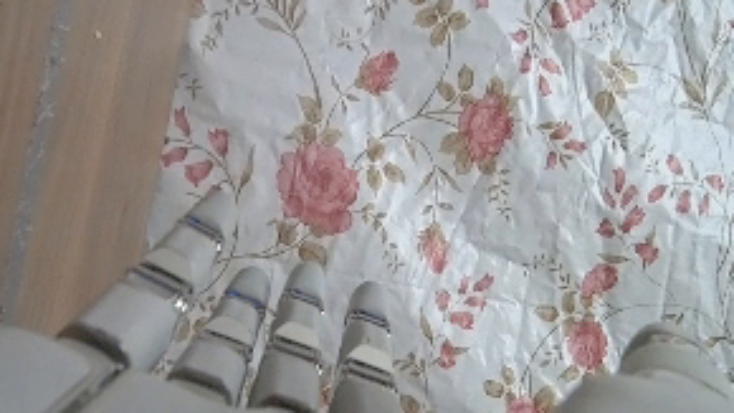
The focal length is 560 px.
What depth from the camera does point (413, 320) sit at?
0.55 metres

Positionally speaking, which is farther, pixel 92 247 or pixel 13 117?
pixel 92 247

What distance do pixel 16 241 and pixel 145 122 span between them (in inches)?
8.01

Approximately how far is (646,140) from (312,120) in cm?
35.1

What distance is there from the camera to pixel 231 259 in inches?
20.57

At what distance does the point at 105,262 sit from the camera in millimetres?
386

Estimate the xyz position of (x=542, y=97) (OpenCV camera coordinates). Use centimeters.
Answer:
(17.5, -9.7, 59.6)

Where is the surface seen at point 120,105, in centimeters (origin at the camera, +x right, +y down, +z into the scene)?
(-15.7, -5.7, 35.8)

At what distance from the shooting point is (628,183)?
607 millimetres

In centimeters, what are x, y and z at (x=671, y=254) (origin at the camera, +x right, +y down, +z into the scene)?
(32.2, 5.1, 61.4)

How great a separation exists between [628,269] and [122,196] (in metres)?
0.50

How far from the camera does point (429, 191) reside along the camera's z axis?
574 millimetres

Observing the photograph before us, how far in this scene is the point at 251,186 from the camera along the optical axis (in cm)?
52.8

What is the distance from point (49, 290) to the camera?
291mm

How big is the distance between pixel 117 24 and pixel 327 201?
0.26 metres

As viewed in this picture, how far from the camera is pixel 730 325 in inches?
24.70

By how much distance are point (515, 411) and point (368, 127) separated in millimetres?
305

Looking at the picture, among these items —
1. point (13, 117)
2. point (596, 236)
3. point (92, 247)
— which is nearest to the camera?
point (13, 117)

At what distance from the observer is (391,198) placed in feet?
1.84

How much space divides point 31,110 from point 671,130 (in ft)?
1.98

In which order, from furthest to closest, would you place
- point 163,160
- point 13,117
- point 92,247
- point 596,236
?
point 596,236 > point 163,160 > point 92,247 > point 13,117

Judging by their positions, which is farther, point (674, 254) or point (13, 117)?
point (674, 254)
